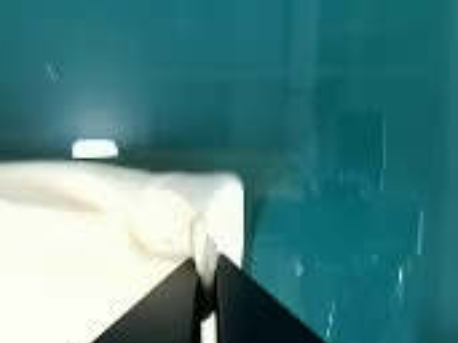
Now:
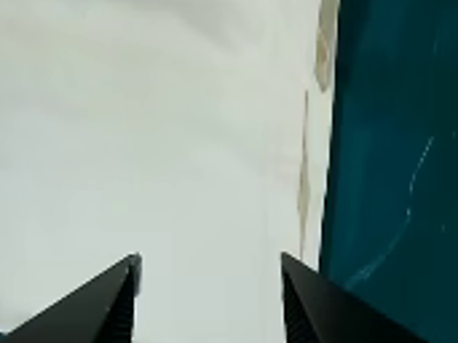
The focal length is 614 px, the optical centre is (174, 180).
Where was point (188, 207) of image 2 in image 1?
out of view
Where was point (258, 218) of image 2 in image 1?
out of view
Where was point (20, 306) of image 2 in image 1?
out of view
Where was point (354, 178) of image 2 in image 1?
out of view
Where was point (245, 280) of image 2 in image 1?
out of view
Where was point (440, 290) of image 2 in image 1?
out of view
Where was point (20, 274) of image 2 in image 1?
out of view
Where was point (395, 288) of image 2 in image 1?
out of view
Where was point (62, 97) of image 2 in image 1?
out of view
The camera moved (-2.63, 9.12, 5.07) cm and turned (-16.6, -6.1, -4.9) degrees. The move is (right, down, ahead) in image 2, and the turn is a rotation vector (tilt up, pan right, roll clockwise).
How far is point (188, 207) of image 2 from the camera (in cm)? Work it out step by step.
Same point in image 1: out of view, so can't triangulate
Depth by eye ~ 33.1 cm
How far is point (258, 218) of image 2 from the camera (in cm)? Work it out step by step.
Same point in image 1: out of view, so can't triangulate
Depth by eye ~ 32.1 cm
